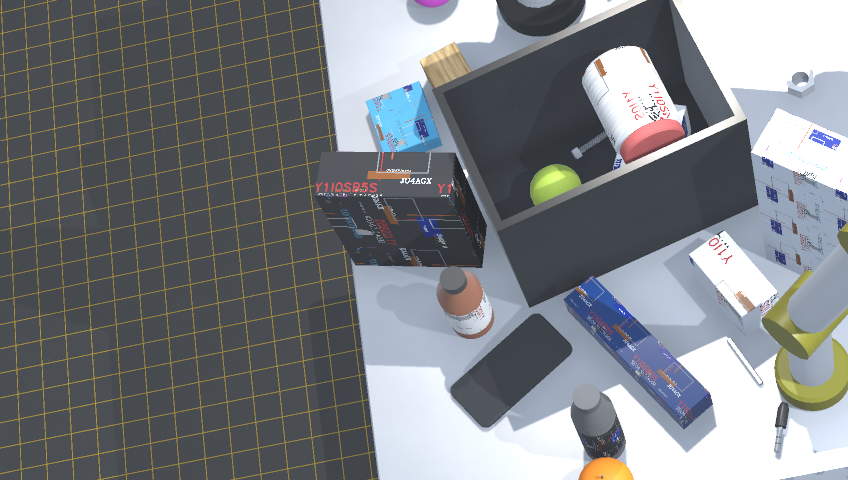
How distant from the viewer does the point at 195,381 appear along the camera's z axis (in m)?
3.232

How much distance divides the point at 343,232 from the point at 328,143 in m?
0.952

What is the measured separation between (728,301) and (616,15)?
350 mm

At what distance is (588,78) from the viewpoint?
2.315 metres

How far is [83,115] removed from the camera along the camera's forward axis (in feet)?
11.433

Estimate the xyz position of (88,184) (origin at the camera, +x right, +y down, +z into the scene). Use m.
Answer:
(-0.562, -0.093, 3.425)

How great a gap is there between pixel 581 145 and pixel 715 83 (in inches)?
10.80

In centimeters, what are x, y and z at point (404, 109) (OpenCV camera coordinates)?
(-2.4, -16.3, 255.9)

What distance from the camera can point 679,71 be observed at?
98.02 inches

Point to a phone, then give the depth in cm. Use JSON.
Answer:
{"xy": [511, 370], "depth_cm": 240.2}

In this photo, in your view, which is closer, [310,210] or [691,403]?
[691,403]

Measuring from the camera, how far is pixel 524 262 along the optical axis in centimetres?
233.3

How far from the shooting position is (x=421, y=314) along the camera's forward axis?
246.6 cm

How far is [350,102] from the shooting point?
2610 millimetres

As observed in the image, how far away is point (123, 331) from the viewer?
329.6 cm

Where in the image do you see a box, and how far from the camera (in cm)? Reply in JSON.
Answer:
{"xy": [404, 120], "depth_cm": 255.2}

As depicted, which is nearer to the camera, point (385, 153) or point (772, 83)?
point (385, 153)

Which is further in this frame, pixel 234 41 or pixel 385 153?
pixel 234 41

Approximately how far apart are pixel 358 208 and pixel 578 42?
0.317 metres
